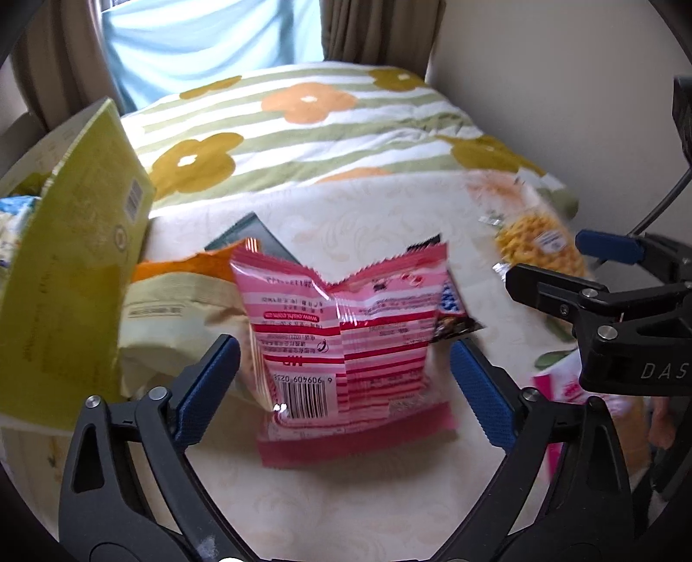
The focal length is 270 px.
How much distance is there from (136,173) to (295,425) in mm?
274

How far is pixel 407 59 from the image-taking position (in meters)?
1.030

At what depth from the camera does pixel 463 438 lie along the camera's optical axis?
5.72 inches

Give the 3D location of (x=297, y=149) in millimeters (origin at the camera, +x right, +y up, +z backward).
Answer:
(-128, 308, -644)

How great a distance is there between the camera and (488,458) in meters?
0.134

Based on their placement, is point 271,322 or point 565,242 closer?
point 271,322

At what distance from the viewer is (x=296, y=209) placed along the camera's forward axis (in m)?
0.255

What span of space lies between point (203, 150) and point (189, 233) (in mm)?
545

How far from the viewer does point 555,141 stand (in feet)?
1.787

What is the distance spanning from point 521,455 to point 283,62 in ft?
4.949

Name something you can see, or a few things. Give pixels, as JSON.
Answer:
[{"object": "yellow-green box", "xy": [74, 268]}, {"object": "pink striped snack bag", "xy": [346, 346]}, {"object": "cream patterned tabletop", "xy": [346, 497]}]

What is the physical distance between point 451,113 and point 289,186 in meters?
0.616

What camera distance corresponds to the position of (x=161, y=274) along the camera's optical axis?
13.8 cm

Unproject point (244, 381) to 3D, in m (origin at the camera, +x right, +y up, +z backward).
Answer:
(-0.053, -0.060, -0.122)

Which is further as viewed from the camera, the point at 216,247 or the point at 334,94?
the point at 334,94

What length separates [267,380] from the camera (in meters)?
0.121

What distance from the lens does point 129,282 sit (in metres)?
0.186

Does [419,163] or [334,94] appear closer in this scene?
[419,163]
